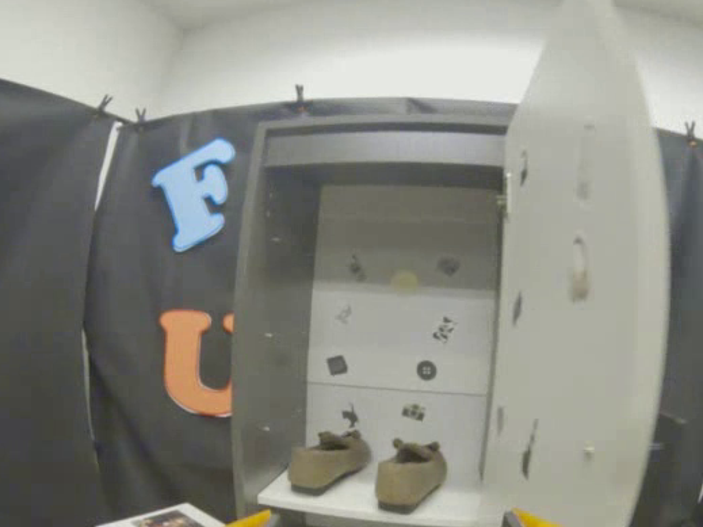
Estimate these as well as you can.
(1) Would you say the spot at column 337, row 497 is behind the grey shoe cabinet @ column 277, row 317, depth-wise, from the camera's view? Yes or no?
Solution: No
(2) Would you say the spot at column 449, row 480 is behind the spot at column 202, row 270, depth-wise, from the camera's view? Yes or no?
Solution: No
(3) Would you say the spot at column 522, row 68 is behind the spot at column 382, row 407, depth-wise, from the camera's view? Yes or no?
Solution: Yes
